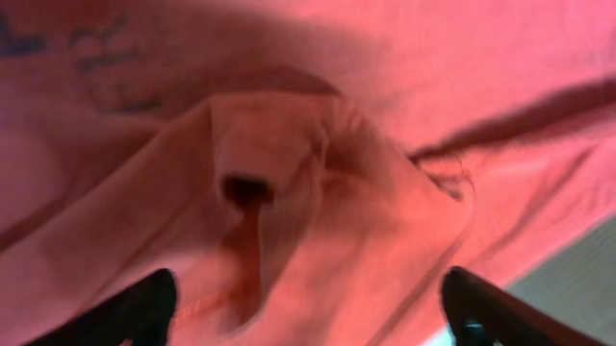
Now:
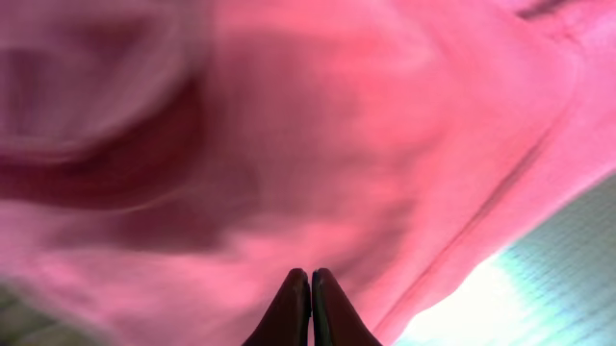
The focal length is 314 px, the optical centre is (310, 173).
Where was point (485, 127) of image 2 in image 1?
[401, 245]
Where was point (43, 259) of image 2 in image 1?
out of view
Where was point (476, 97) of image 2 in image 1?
[395, 218]
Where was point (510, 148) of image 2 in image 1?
[421, 264]
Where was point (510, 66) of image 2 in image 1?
[425, 195]
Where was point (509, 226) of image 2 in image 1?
[417, 331]
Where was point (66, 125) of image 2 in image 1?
out of view
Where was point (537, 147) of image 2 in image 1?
[444, 264]
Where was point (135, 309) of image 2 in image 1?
out of view
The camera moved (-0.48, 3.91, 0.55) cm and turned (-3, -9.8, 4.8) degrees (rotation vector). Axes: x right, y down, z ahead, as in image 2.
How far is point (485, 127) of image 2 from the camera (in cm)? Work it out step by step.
In image 1: (401, 245)
Lens distortion: small
With the camera's turn undone = (401, 245) rotated by (3, 9.8, -4.8) degrees = (467, 222)
Shift in y = 222 - 127 = 95 px
Pixels from centre = 222 - 173 = 49 px
Depth = (focal length * move down - pixels from centre * move ahead) / shift = (314 * 3.91 - 49 * 0.55) / 95 = (1227.74 - 26.95) / 95 = 1200.79 / 95 = 12.6 cm
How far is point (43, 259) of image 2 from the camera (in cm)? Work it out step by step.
In image 1: out of view, so can't triangulate
Estimated depth ≈ 13.9 cm
